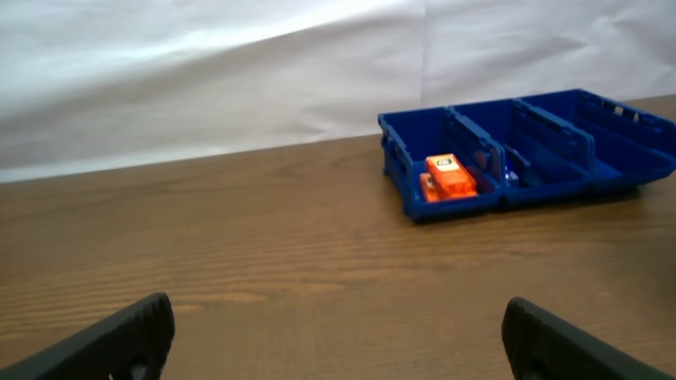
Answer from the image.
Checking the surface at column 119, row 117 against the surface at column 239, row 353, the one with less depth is the surface at column 239, row 353.
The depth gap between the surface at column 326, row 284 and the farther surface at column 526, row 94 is 27.7 centimetres.
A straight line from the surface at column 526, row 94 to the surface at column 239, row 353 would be 61.7 centimetres long.
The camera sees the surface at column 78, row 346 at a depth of 6.9 centimetres.
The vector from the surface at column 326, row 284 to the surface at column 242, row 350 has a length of 9.5 centimetres.
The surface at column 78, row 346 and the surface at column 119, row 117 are 60.8 centimetres apart.
